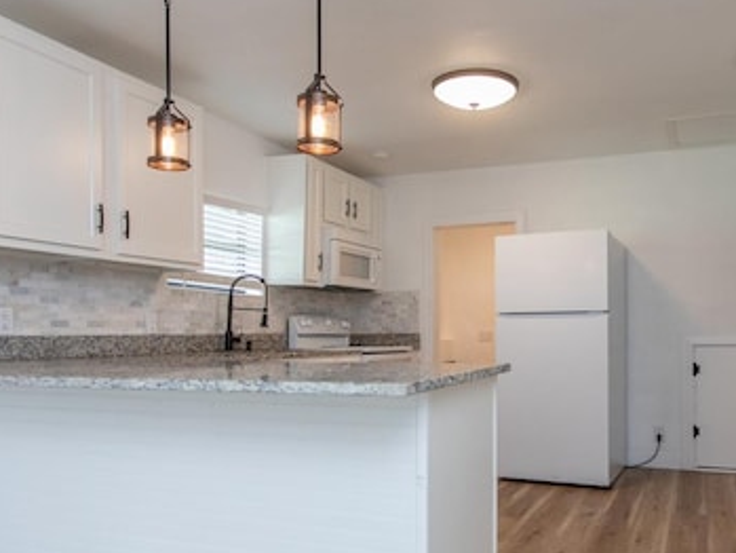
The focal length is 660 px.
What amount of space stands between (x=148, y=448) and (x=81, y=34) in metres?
1.94

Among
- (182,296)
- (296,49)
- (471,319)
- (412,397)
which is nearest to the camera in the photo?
(412,397)

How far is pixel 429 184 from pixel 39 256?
3.17 metres

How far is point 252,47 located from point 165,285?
4.56 feet

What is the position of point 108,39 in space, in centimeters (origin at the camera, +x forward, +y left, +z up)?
(307, 113, 105)

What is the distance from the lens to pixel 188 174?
136 inches

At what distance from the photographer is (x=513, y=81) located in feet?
10.7

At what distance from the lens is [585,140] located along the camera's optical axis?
4.37 metres

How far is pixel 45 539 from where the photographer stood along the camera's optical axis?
2.26 metres

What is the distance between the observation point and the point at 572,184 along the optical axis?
489cm

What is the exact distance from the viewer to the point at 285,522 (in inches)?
73.0

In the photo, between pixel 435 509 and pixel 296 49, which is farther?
pixel 296 49

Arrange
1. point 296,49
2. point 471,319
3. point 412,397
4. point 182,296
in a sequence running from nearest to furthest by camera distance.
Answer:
point 412,397, point 296,49, point 182,296, point 471,319

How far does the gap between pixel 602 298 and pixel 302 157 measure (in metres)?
2.17

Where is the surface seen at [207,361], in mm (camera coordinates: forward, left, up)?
(2790, 652, -358)

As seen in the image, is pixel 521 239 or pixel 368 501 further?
pixel 521 239

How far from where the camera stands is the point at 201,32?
2.97 meters

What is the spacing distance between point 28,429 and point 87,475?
301 millimetres

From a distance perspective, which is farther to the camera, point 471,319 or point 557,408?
point 471,319

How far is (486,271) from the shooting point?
660cm

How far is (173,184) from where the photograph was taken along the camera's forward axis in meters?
3.35

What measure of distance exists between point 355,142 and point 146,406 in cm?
286

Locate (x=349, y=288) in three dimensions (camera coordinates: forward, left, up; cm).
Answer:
(504, 13, -9)
